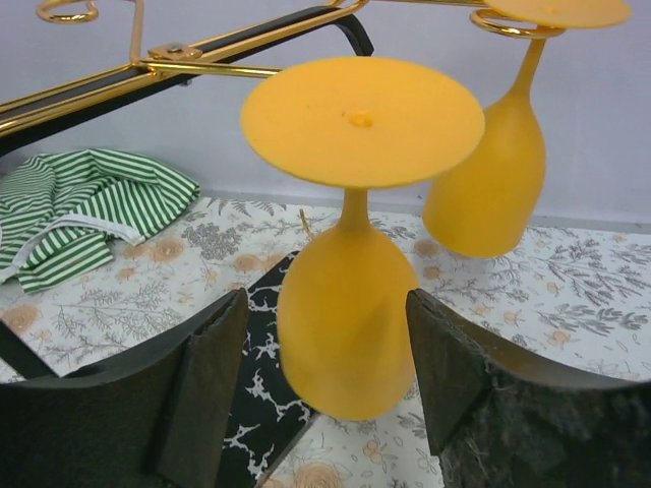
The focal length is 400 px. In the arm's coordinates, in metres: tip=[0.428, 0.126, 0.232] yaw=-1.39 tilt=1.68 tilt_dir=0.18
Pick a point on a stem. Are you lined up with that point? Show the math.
Stem: pixel (353, 219)
Where the gripper would land if lowered straight down: (327, 298)
Offset right in the picture ~ 0.011 m
Offset up in the picture ~ 0.026 m
Picture right, in the arm's axes = (cos(yaw), sin(yaw)) = (cos(-1.39), sin(-1.39)) = (0.180, -0.984)
Picture up, in the arm's axes = (-sin(yaw), cos(yaw)) = (0.984, 0.180)
Move = offset right * picture right + offset up * picture up = 0.011 * (0.180, -0.984) + 0.026 * (0.984, 0.180) = (0.028, -0.006) m
Goal = tip + move = (0.428, 0.126) + (0.028, -0.006) = (0.456, 0.120) m
Distance to move = sqrt(0.028**2 + (-0.006)**2) = 0.029 m
Lined up (within 0.02 m)? 0.029 >= 0.02, so no
